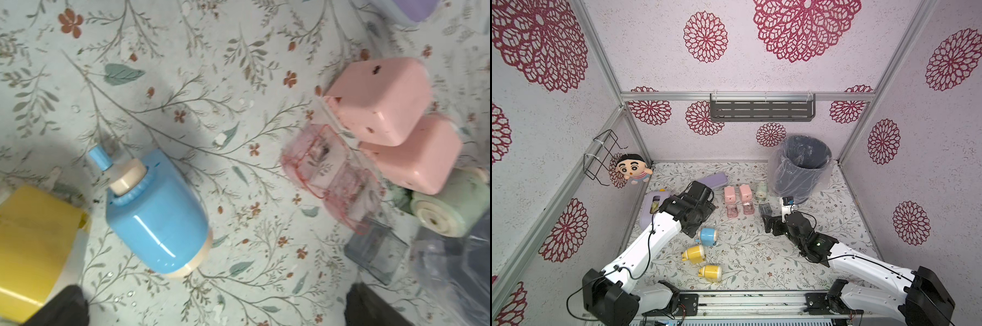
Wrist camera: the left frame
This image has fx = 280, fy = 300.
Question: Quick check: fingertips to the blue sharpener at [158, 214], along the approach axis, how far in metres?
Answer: 0.074

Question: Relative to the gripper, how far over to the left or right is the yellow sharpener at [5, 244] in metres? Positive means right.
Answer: -0.121

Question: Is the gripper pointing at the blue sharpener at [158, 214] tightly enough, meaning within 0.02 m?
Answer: no

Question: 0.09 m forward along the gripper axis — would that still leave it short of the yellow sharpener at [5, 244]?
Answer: no

